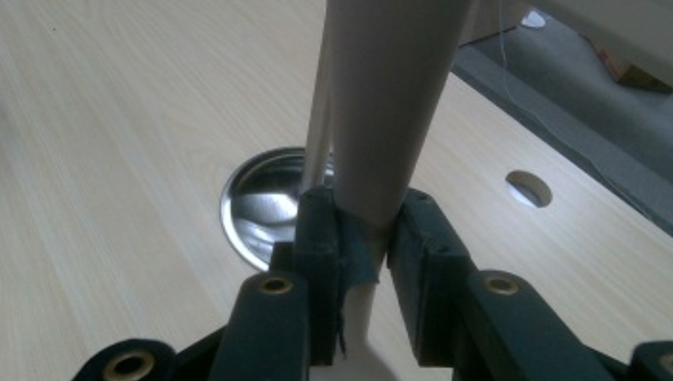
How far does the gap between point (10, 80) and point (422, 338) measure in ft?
1.605

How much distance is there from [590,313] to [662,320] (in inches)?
2.66

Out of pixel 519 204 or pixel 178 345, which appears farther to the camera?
pixel 519 204

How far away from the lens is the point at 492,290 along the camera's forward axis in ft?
0.233

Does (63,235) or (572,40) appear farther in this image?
(572,40)

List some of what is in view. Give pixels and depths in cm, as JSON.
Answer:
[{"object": "bowl", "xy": [265, 208], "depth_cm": 35.2}, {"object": "handle", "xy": [391, 105], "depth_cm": 6.7}]

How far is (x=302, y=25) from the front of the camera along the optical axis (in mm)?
566

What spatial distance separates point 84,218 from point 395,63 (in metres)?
0.336

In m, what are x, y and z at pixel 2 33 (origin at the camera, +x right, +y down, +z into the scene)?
(-0.371, -0.175, 0.444)

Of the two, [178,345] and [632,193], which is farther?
[632,193]

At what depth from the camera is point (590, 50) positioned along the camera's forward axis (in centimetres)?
218.4

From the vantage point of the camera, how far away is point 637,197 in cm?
149.4

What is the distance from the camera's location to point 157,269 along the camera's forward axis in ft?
1.003

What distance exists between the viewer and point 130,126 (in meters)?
0.392

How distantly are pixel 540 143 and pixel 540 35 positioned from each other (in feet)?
6.659

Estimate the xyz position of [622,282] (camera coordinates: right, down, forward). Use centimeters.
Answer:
(25.9, 8.4, 38.2)

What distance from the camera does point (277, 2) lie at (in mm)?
594

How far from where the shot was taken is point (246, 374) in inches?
2.06
